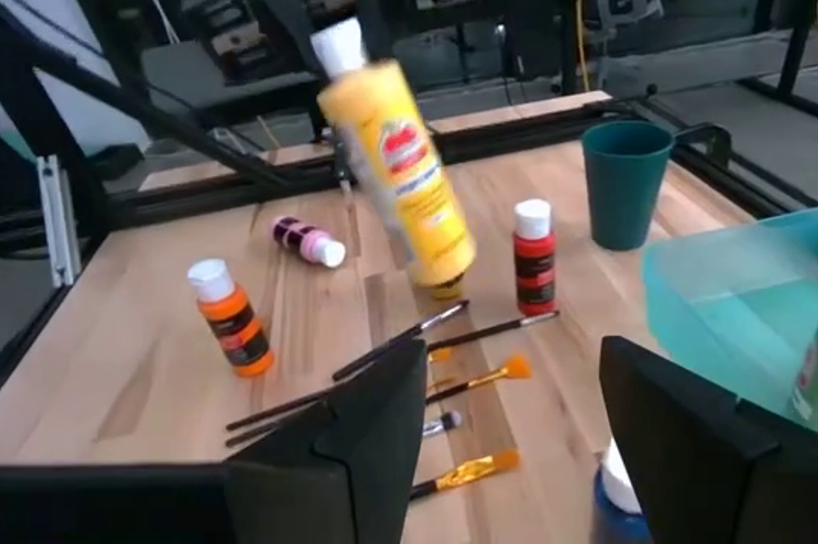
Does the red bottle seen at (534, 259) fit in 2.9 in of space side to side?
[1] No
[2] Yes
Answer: [2]
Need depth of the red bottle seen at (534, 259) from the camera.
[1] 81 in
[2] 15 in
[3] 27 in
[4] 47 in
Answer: [2]
